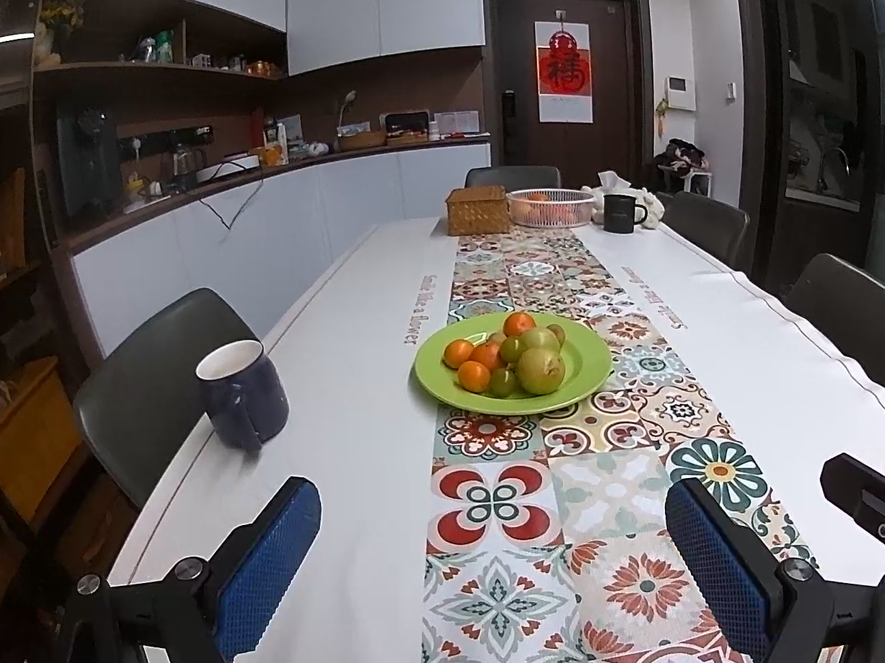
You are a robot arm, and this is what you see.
[request] To drag a cursor across this photo from the orange at (472, 373) to the dark blue mug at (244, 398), which way would you move the mouse, left or right?
[A] left
[B] right
[reply] A
[request] If a sideways scanning beam hits the dark blue mug after the pale round fruit at (540, 370), is it travelling toward the left or right?
[A] right
[B] left
[reply] B
[request] Where, left or right, would the green plate at (586, 355) be in a left-right mirrored copy of the picture?
[A] left
[B] right
[reply] A
[request] If the green plate at (586, 355) were pushed to the right in the image, would it end up nearer the photo's centre?
[A] no
[B] yes
[reply] A
